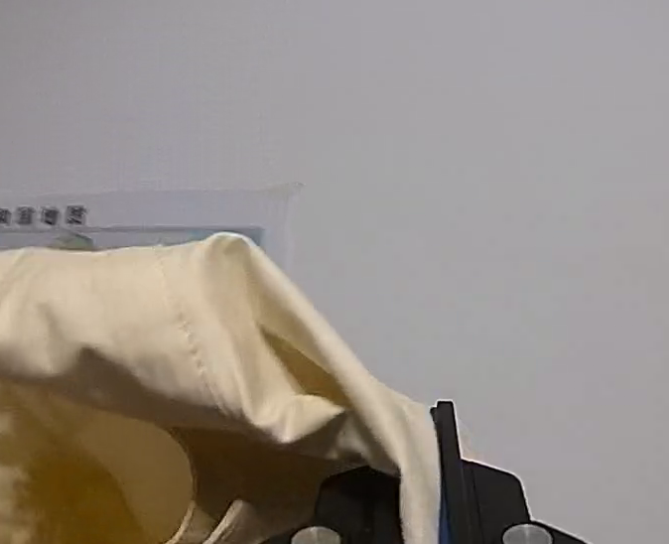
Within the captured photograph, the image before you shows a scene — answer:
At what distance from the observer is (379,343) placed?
62.1 cm

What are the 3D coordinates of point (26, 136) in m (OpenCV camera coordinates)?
(-0.415, -0.177, 0.733)

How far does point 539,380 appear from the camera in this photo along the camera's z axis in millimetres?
589

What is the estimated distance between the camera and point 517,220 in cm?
61.4

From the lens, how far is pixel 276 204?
2.162 ft

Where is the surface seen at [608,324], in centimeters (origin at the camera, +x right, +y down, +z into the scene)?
(27.9, 5.4, 58.4)

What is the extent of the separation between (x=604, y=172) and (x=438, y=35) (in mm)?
242

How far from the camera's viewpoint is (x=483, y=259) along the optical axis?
0.614 meters

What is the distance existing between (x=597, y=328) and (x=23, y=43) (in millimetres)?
834

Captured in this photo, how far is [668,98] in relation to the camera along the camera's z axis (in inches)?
23.66

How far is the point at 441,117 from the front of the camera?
641mm

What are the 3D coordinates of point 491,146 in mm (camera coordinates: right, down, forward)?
(165, -134, 628)

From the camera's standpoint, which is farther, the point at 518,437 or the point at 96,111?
the point at 96,111

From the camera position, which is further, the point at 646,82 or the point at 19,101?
the point at 19,101

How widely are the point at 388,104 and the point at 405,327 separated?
24.1 centimetres

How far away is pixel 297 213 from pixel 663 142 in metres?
0.411

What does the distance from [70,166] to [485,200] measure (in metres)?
0.501

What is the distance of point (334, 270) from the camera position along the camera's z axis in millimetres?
638

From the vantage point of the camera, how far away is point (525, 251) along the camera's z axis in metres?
0.608

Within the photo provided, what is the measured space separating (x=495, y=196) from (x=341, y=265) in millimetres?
176

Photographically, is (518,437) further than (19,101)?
No
